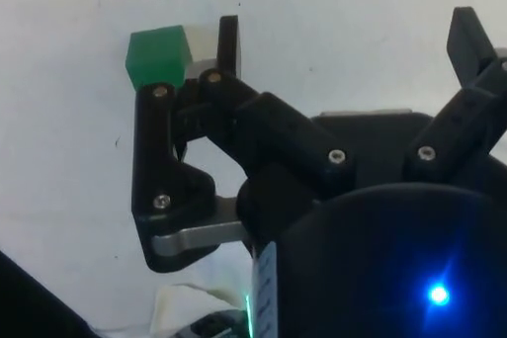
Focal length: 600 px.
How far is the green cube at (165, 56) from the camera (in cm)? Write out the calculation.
True size ~ 5.9 cm
Opposite edges: (126, 60), (190, 55)
Size in pixels = sqrt((190 - 126)**2 + (60 - 55)**2) = 64 px
Distance from the camera = focal length * true size / size in pixels = 600 * 5.9 / 64 = 55.3 cm
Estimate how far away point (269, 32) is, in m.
0.566
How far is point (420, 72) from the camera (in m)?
0.610
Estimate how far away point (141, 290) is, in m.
0.844
